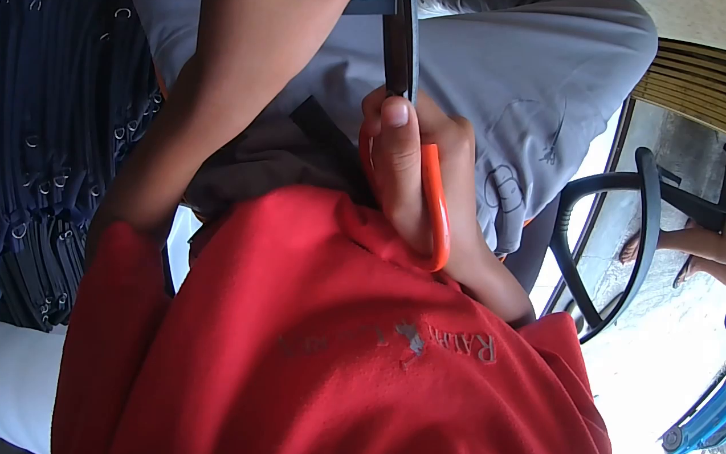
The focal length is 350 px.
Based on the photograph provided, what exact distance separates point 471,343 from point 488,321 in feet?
0.098

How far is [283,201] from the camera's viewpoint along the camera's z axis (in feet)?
0.727

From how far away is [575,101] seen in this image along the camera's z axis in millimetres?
295

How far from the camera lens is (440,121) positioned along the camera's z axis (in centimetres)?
18.3

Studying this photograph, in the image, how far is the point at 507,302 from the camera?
30.1 centimetres

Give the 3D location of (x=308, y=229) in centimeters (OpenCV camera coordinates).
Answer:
(-3.8, 0.2, 24.1)

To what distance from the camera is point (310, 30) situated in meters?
0.118

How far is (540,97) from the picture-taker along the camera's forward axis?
299mm

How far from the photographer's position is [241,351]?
0.538 feet

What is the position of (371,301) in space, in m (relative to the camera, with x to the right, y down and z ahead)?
(0.006, 0.052, 0.239)

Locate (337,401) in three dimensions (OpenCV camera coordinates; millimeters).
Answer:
(-13, 93, 169)

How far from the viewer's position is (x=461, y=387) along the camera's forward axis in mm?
196

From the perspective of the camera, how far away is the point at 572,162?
0.322 meters

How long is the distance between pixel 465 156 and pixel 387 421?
0.514ft
